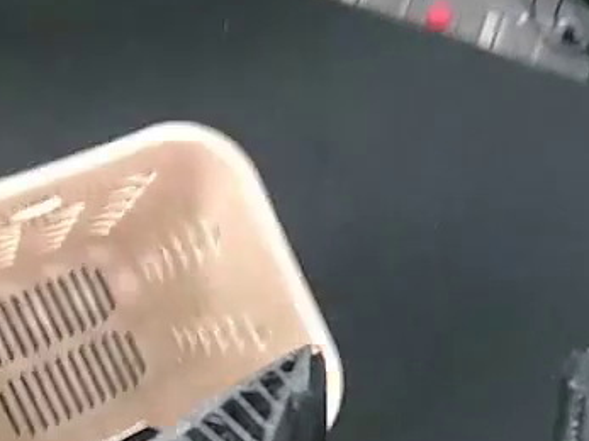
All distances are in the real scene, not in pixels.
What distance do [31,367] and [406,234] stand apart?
15.8 centimetres

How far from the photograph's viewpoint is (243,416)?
11.1cm

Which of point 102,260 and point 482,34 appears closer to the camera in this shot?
point 102,260

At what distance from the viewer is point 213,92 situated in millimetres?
349

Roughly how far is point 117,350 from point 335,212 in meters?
0.104

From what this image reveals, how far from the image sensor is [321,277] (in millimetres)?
321

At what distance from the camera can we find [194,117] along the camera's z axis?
0.346m

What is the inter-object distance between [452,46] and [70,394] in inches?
8.99

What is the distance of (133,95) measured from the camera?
1.145 ft

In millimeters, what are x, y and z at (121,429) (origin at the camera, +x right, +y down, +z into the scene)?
(-67, 82, 307)

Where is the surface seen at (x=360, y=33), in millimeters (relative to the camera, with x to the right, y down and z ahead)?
(31, -88, 364)

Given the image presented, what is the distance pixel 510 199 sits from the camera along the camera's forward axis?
0.338m

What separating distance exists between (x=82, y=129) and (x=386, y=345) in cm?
15.9

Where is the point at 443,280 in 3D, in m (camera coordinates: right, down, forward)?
(0.064, 0.026, 0.323)

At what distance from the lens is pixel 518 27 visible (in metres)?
1.202

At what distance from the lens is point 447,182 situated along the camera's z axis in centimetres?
33.9

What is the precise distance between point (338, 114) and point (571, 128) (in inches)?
4.35

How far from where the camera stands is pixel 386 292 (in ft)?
1.051

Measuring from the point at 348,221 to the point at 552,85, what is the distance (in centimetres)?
12.5

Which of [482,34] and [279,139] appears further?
[482,34]

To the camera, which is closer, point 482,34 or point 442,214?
point 442,214
